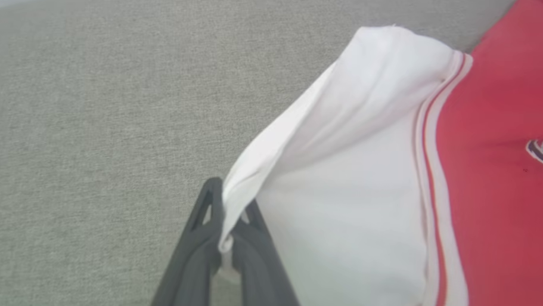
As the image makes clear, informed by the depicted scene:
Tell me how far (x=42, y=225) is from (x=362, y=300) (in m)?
0.183

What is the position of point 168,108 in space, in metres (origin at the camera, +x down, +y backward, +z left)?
(-0.032, -0.203, 0.074)

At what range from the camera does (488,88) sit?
0.657 feet

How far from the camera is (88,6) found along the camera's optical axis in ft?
0.902

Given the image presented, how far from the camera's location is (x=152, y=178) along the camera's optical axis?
175 mm

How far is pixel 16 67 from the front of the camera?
0.729ft

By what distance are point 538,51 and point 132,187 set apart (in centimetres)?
29.4

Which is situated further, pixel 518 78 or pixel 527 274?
pixel 518 78

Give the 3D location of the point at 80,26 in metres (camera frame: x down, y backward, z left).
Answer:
(-0.119, -0.254, 0.179)

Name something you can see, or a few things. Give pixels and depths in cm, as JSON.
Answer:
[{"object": "white sleeve", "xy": [350, 198], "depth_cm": 15.5}]

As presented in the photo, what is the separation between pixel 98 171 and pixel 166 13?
0.169 metres

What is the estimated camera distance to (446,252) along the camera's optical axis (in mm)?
154

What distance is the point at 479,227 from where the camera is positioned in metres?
0.161

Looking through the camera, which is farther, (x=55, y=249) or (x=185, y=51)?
(x=185, y=51)

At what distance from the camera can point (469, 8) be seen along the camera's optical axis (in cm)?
28.4

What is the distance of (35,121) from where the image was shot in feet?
0.632

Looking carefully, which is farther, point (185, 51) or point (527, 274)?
point (185, 51)

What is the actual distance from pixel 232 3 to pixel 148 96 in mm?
131
